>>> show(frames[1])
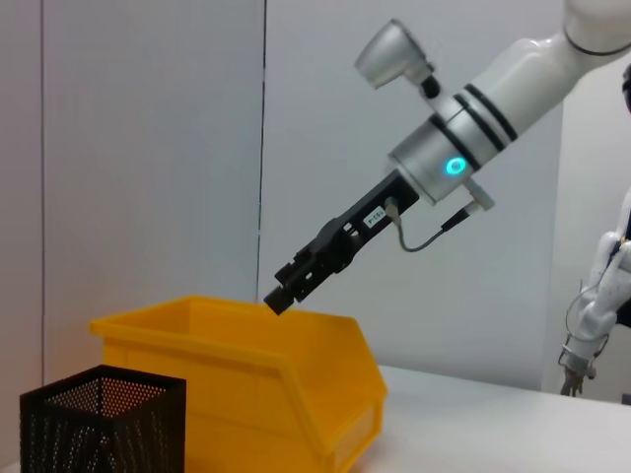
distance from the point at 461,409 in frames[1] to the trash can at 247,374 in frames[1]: 328 millimeters
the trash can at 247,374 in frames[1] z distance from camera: 433 millimeters
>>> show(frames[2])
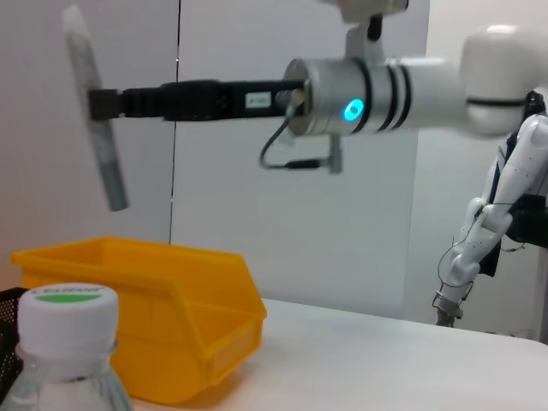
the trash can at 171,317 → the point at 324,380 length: 200 millimeters
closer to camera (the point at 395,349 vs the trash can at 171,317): The trash can at 171,317
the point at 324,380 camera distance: 552 millimeters
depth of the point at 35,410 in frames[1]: 352 millimeters
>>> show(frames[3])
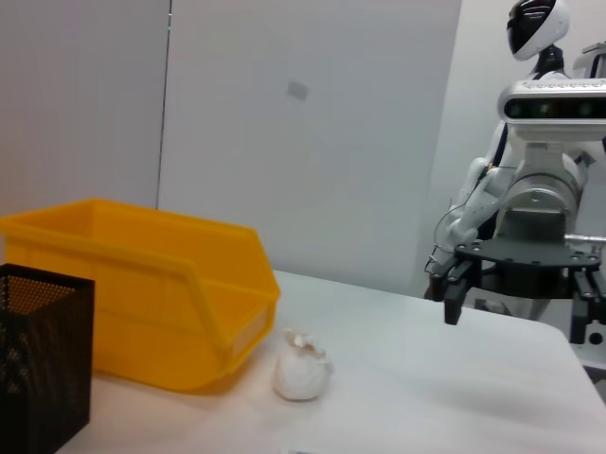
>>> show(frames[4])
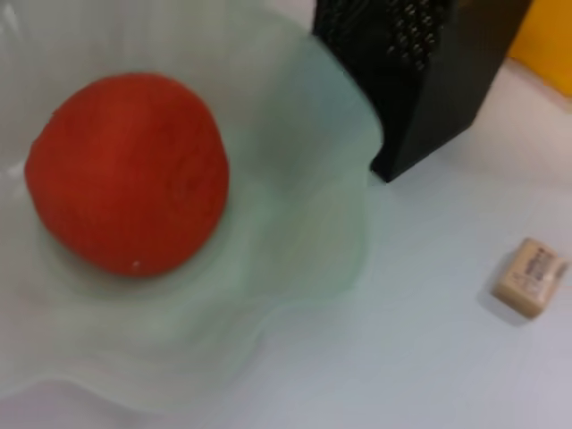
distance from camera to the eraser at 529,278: 267 millimeters
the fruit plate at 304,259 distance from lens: 249 millimeters
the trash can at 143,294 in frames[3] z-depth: 452 millimeters
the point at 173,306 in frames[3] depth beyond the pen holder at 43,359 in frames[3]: 89 millimeters
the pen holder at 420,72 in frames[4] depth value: 238 millimeters
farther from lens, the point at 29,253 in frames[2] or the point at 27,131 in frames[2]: The point at 27,131 in frames[2]
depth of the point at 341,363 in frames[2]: 598 millimeters
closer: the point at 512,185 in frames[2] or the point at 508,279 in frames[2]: The point at 512,185 in frames[2]
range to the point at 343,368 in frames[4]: 247 millimeters
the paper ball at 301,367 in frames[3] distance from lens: 497 millimeters
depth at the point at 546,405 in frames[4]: 242 millimeters
